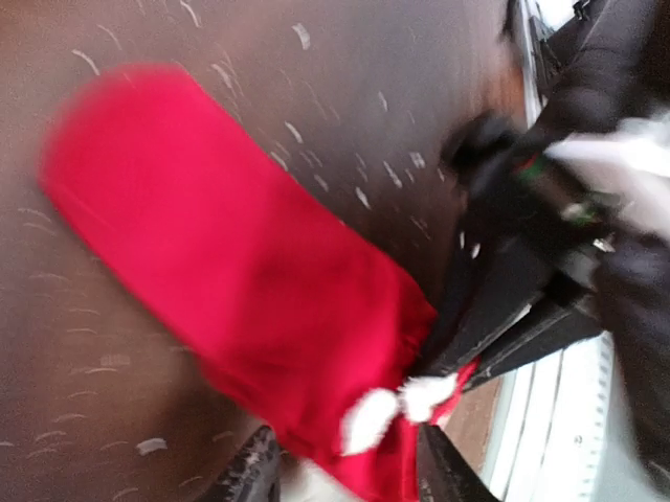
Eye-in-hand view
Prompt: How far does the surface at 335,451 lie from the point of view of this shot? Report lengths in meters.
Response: 0.121 m

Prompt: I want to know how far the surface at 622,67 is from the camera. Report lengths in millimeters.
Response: 85 mm

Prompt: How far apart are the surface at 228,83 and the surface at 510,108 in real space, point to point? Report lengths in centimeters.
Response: 22.6 cm

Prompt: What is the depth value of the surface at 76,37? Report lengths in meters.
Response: 0.129 m

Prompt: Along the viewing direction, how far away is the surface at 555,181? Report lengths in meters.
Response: 0.085 m

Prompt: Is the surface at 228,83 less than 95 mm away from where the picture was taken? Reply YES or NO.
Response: NO

